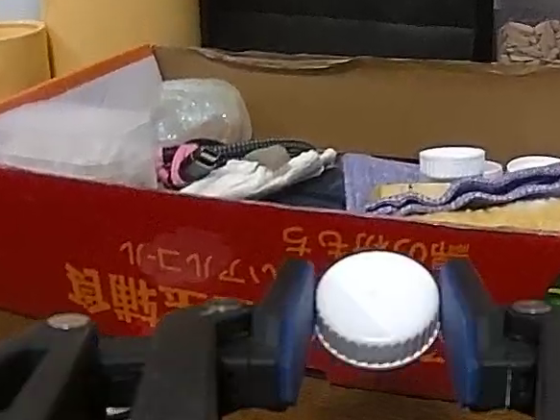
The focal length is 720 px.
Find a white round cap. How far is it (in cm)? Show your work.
Location: (442, 160)
Edge pixels: (419, 162), (486, 162)
Size in the image = 486 - 419 = 67 px
Physical size ≈ 3.0 cm
Distance = focal length × physical size / size in the image = 720 × 3.0 / 67 = 32.2 cm
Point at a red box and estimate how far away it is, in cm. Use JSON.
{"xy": [31, 243], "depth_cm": 25.0}
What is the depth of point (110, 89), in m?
0.413
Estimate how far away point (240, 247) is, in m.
0.226
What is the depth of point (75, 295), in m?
0.252
